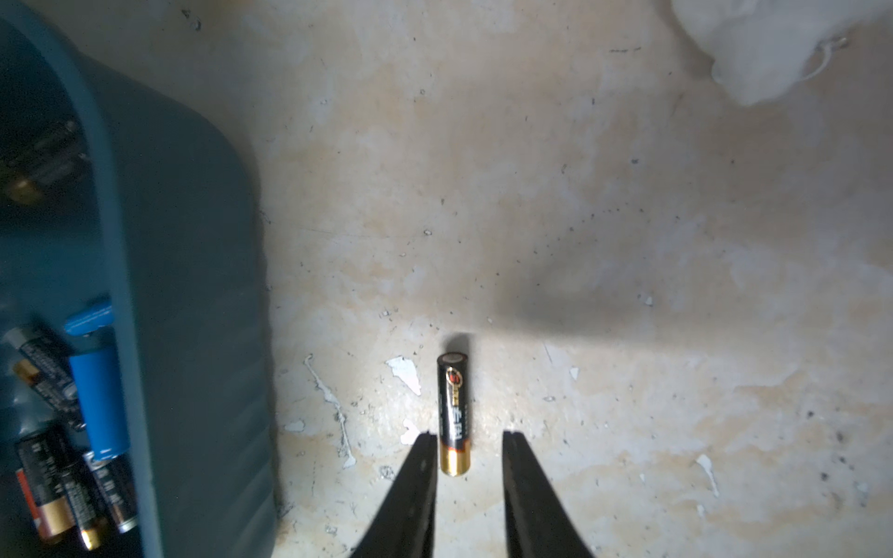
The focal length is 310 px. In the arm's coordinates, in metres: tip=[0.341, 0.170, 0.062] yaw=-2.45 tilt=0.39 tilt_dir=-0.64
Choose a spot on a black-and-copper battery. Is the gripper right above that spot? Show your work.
Black-and-copper battery: at (454, 361)
Spot straight below the gripper: (475, 382)
Offset right in the picture ≈ -0.008 m
Offset up in the picture ≈ 0.013 m
Picture right, in the arm's axes = (cos(yaw), sin(yaw)) = (cos(-2.45), sin(-2.45)) = (-0.770, -0.638)
Picture up, in the arm's axes = (-sin(yaw), cos(yaw)) = (0.638, -0.770)
Move = offset right × picture right + offset up × picture up = -0.008 × (-0.770, -0.638) + 0.013 × (0.638, -0.770) = (0.014, -0.005) m
New position = tip + move = (0.341, 0.170) + (0.014, -0.005) = (0.355, 0.165) m
Length of the move = √(0.014² + (-0.005)²) = 0.015 m
Lined up (within 0.02 m)? 0.015 < 0.02, so yes
